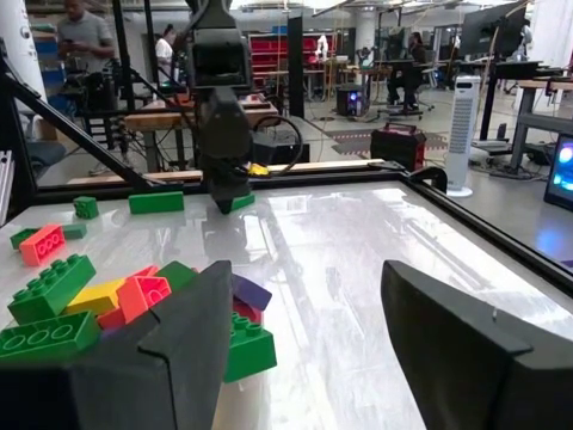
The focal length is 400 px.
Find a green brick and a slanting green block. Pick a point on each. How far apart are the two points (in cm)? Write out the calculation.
Green brick: pixel (252, 346), depth: about 23.0 cm
Slanting green block: pixel (162, 202), depth: about 67.2 cm
Difference across the image: about 19.3 cm
Depth difference = 67.2 - 23.0 = 44.2 cm
Total distance = sqrt(difference across the image^2 + depth difference^2) = sqrt(19.3^2 + 44.2^2) = 48.2 cm
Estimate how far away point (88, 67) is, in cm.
232.2
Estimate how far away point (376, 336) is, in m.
0.353
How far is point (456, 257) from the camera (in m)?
0.483
